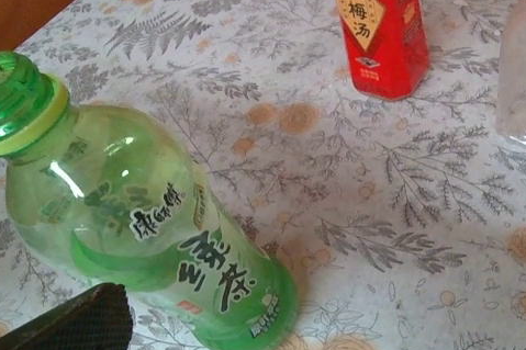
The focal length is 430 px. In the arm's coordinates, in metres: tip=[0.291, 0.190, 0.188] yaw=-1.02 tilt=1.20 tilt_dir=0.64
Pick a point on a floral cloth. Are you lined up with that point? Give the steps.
Floral cloth: pixel (415, 226)
Spot straight below the gripper: below the image
Gap right in the image: about 0.022 m
Gap up in the image: about 0.122 m
Image right, in the arm's axes = (cos(yaw), sin(yaw)) = (cos(-1.02), sin(-1.02)) = (0.523, -0.852)
Image up, in the arm's axes = (-sin(yaw), cos(yaw)) = (0.852, 0.523)
Move = gap right * image right + gap up * image up = 0.022 * (0.523, -0.852) + 0.122 * (0.852, 0.523) = (0.115, 0.045) m
New position = tip + move = (0.291, 0.190) + (0.115, 0.045) = (0.406, 0.235) m
Length of the move = sqrt(0.115^2 + 0.045^2) = 0.123 m
Lined up (within 0.02 m)? 0.123 >= 0.02, so no
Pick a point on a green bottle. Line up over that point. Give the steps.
Green bottle: pixel (110, 201)
Spot straight below the gripper: below the image
Gap right in the image: about -0.082 m
Gap up in the image: about 0.049 m
Image right, in the arm's axes = (cos(yaw), sin(yaw)) = (cos(-1.02), sin(-1.02)) = (0.523, -0.852)
Image up, in the arm's axes = (-sin(yaw), cos(yaw)) = (0.852, 0.523)
Move = gap right * image right + gap up * image up = -0.082 * (0.523, -0.852) + 0.049 * (0.852, 0.523) = (-0.001, 0.095) m
New position = tip + move = (0.291, 0.190) + (-0.001, 0.095) = (0.290, 0.285) m
Length of the move = sqrt((-0.001)^2 + 0.095^2) = 0.095 m
Lined up to begin with (within 0.02 m)? 0.095 >= 0.02, so no
